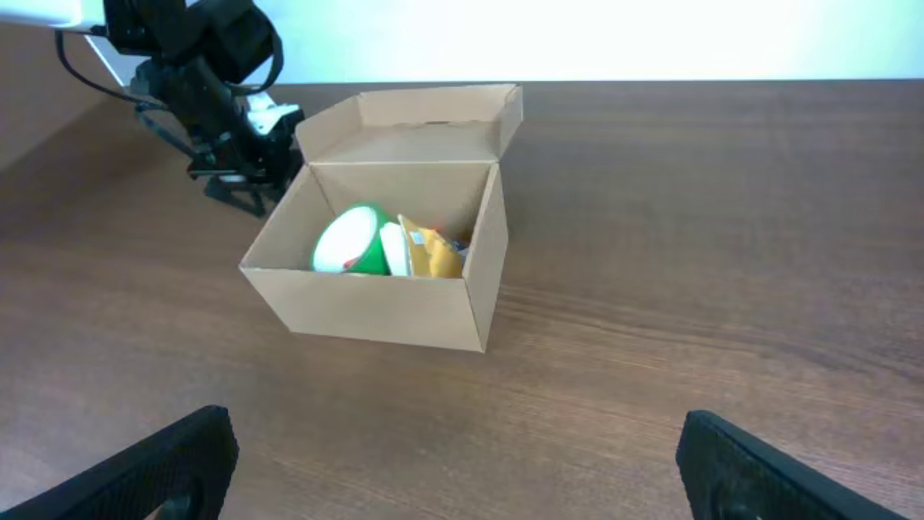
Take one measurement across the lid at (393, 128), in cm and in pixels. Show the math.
Actual size ≈ 22.5 cm
Edge pixels: (296, 133), (520, 122)
Size in pixels = √((520 − 296)² + (133 − 122)²) = 224 px
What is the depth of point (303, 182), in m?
0.457
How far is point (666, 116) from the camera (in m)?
0.581
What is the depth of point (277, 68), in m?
0.493
